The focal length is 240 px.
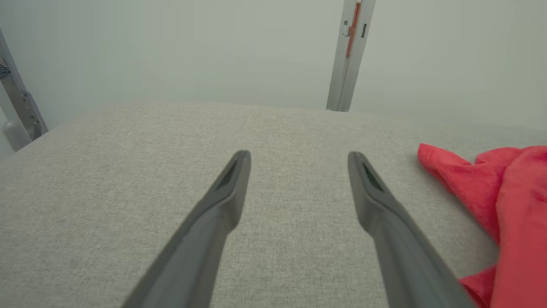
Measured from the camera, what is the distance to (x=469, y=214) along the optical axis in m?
0.243

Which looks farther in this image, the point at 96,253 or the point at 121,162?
the point at 121,162

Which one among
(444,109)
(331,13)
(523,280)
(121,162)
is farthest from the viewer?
(444,109)

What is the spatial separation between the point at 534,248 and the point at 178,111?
0.471 meters

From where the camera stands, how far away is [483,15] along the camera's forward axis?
0.588 metres

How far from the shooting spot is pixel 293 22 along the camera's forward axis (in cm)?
63.8

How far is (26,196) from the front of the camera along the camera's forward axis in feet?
0.833

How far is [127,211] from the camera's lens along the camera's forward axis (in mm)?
239

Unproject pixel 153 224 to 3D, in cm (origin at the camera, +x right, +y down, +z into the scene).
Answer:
(-10.9, 6.4, 22.8)

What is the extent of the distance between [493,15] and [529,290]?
0.765 meters

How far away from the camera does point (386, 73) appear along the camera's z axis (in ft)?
2.289

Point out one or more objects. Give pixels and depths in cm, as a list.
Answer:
- shorts (541, 220): 18.7 cm

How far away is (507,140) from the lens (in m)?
0.402

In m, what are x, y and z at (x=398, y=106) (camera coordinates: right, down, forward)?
(0.407, -0.154, 0.756)

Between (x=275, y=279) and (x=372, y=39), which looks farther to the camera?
(x=372, y=39)

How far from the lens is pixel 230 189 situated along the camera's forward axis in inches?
3.35

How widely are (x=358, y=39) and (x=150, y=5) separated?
56.6cm

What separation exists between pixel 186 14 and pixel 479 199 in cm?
73.3
